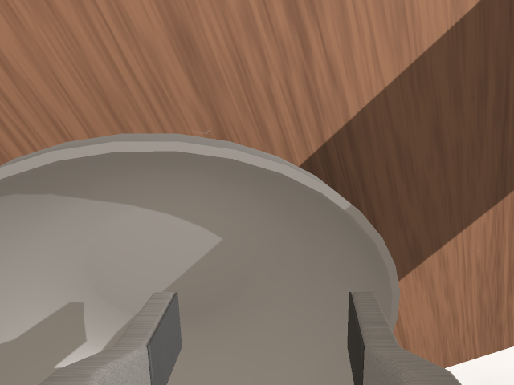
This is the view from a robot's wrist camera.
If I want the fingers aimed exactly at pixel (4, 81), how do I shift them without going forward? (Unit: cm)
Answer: 8.5 centimetres left, 7.2 centimetres up
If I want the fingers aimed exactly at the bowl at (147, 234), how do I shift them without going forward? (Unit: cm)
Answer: 5.2 centimetres left, 0.9 centimetres up
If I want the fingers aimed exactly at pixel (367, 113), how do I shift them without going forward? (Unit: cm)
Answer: 3.8 centimetres right, 5.9 centimetres up
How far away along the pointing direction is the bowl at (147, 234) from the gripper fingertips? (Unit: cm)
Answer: 5.1 centimetres
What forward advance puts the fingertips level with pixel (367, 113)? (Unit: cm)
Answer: 5.3 centimetres
